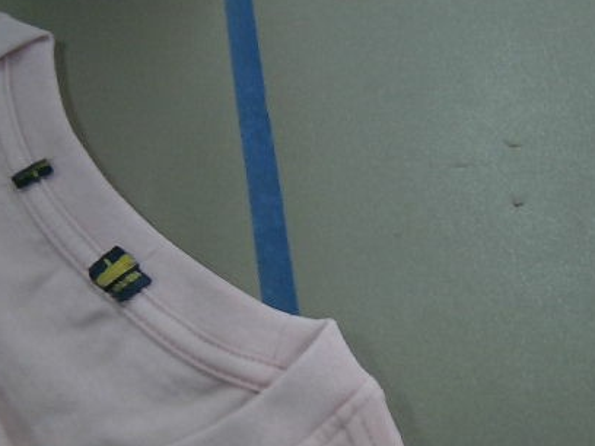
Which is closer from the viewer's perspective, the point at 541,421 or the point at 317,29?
the point at 541,421

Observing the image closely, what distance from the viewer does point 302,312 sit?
0.620ft

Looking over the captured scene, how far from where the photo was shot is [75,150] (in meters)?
0.23

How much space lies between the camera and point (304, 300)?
0.19 metres

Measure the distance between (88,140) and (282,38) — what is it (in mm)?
74

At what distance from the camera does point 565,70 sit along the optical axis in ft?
0.71

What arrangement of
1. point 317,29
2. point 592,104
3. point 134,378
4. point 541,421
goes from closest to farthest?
point 541,421, point 134,378, point 592,104, point 317,29

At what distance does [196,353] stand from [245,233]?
0.04m

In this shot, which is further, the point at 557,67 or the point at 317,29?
the point at 317,29

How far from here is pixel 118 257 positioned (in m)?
0.20

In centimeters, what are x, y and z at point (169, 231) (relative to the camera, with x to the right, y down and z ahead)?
(-3.8, 0.3, 20.9)

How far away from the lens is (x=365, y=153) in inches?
8.38

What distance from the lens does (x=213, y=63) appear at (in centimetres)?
24.0

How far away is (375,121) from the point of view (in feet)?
0.72

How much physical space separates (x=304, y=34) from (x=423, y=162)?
0.07m

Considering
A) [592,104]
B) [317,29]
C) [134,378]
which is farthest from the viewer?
[317,29]

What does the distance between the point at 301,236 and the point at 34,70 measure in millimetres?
119

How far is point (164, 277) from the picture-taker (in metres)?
0.20

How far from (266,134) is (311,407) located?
9.1 cm

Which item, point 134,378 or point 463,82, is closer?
point 134,378

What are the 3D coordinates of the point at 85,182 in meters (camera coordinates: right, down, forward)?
(-0.067, -0.012, 0.222)

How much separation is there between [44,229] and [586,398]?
165mm

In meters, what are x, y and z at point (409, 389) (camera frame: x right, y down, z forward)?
(0.029, 0.044, 0.173)
